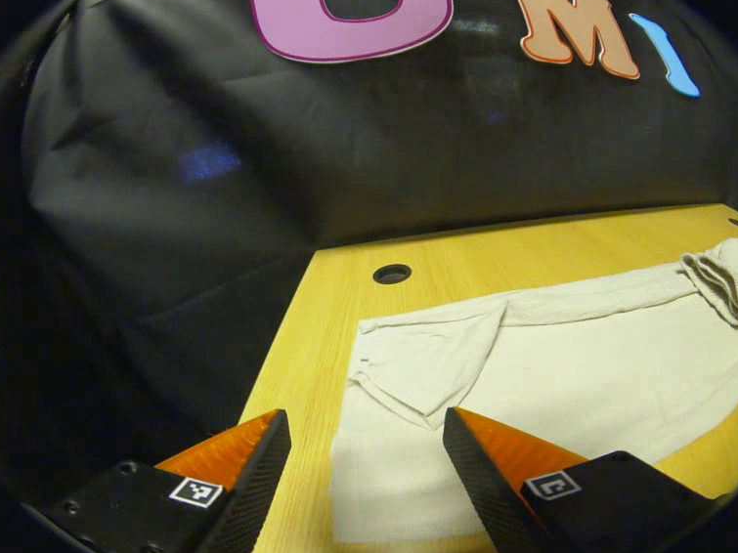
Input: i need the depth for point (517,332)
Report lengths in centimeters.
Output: Depth: 25.8cm.
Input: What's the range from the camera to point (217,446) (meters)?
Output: Close to 0.097m.
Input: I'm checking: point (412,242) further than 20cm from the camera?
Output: yes
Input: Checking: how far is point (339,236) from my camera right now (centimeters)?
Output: Roughly 53.0cm.
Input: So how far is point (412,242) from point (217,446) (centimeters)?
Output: Straight line: 45.8cm.
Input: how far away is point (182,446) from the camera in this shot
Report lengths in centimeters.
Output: 49.6cm or so.
